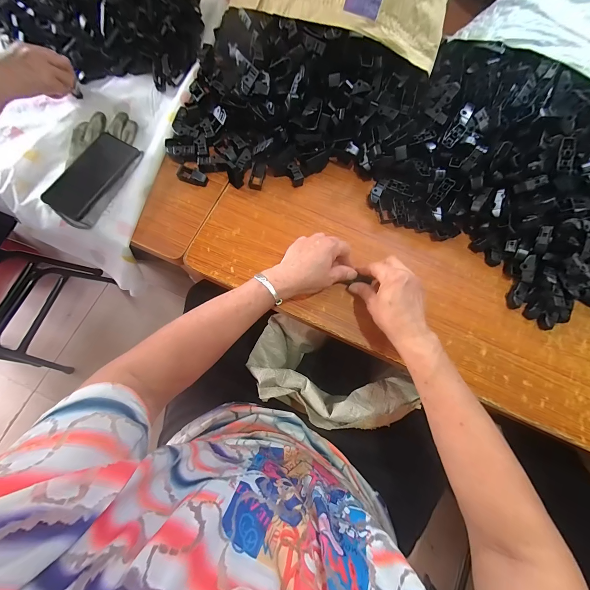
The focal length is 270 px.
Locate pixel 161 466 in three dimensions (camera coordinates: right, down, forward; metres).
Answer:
(-0.124, 0.160, 0.249)

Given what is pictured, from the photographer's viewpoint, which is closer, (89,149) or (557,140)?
(557,140)

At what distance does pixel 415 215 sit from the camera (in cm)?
45.7

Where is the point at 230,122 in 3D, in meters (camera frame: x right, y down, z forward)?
(-0.114, -0.303, 0.469)

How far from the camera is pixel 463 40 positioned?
0.47 m

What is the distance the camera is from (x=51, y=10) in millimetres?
493

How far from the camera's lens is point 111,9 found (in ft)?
1.58

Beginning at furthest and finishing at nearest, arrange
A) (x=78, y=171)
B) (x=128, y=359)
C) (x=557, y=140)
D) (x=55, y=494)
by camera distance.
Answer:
1. (x=78, y=171)
2. (x=557, y=140)
3. (x=128, y=359)
4. (x=55, y=494)

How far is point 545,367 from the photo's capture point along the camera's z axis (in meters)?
0.41

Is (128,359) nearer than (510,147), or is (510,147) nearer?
(128,359)

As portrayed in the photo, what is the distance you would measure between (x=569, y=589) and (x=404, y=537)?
27.6 centimetres

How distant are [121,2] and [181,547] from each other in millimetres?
805

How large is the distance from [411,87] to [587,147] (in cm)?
28.1

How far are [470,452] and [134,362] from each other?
367 mm

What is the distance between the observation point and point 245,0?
468 millimetres

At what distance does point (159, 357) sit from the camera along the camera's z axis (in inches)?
11.57

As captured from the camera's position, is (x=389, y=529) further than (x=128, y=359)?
Yes

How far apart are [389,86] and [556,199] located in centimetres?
31.9

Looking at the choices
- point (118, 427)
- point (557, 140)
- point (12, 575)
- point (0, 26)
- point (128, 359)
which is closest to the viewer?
point (12, 575)

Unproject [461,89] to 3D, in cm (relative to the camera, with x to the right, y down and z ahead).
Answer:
(27.6, -34.0, 44.3)

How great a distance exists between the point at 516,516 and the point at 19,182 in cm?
80.0

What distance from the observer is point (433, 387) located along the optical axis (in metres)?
0.31

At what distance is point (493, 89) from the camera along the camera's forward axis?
1.375ft
